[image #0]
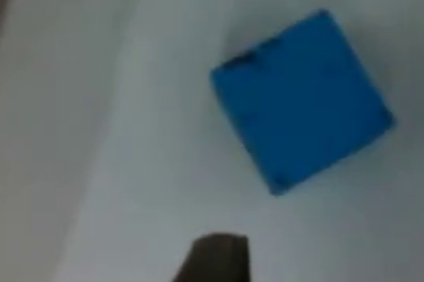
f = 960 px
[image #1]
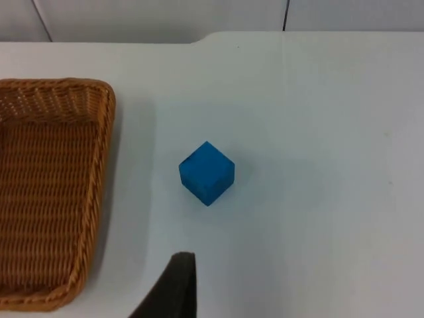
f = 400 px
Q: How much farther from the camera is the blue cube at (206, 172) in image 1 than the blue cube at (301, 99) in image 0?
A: 0.140 meters.
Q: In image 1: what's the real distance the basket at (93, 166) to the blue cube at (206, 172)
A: Approx. 0.133 meters.
